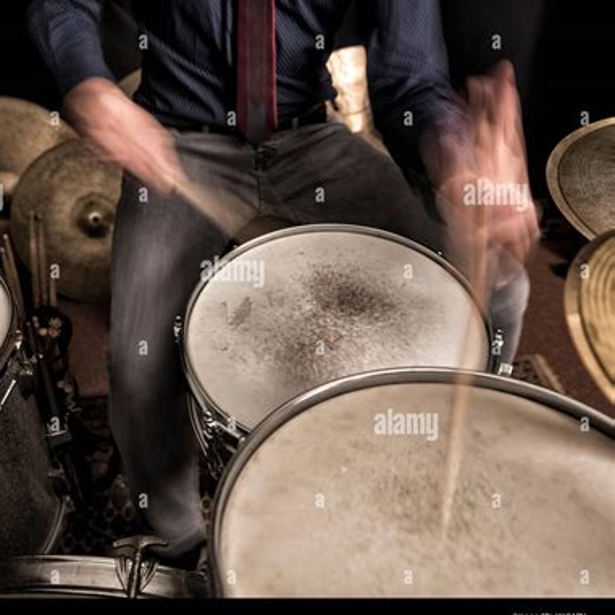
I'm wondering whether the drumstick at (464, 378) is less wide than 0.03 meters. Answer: yes
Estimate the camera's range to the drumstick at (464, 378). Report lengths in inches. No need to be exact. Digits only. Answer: 46
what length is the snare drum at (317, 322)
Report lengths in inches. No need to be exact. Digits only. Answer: 14
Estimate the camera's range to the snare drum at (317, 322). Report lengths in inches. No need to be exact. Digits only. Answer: 52
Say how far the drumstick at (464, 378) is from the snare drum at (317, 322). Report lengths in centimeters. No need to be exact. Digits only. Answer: 23
